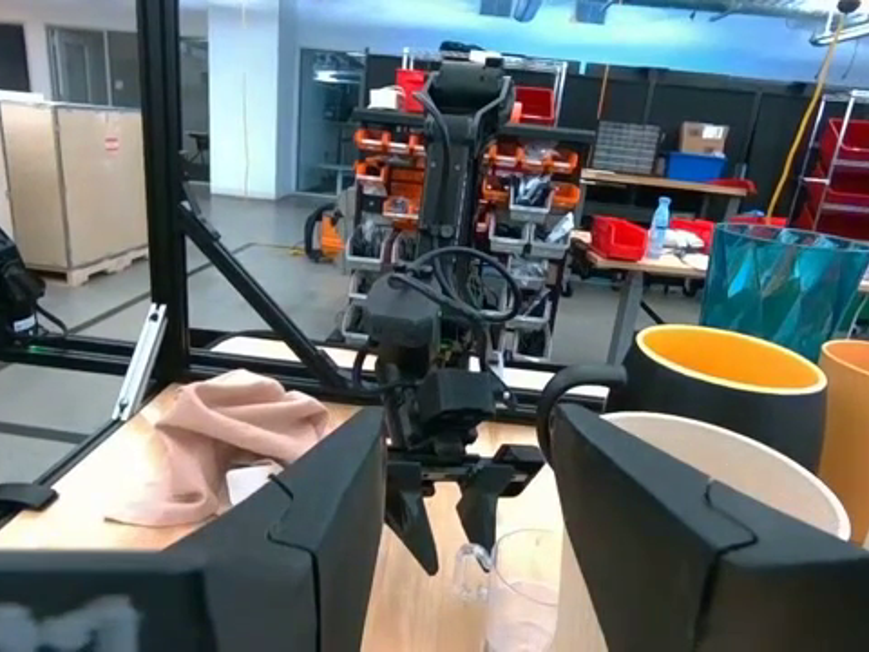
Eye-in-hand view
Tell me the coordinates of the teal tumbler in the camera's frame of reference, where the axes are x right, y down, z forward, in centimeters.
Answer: (21.9, -3.3, 34.2)
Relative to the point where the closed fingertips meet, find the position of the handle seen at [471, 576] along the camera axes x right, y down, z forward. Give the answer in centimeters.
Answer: (3.6, 17.7, 35.2)
